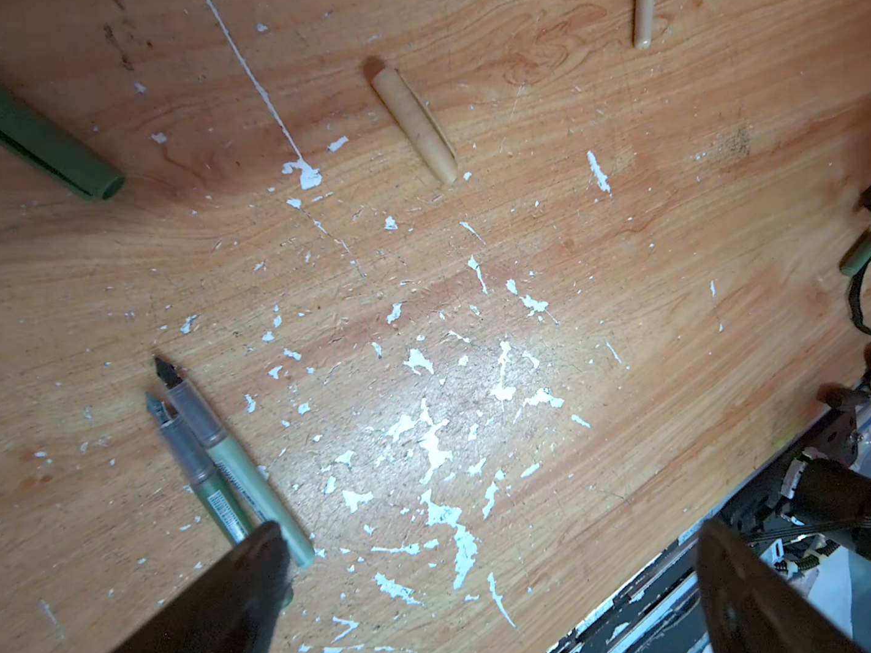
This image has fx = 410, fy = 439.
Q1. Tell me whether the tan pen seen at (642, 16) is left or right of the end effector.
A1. right

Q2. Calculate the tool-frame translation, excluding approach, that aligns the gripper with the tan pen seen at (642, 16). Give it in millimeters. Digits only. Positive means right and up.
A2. 99, 125

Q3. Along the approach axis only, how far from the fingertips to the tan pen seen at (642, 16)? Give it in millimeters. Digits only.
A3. 245

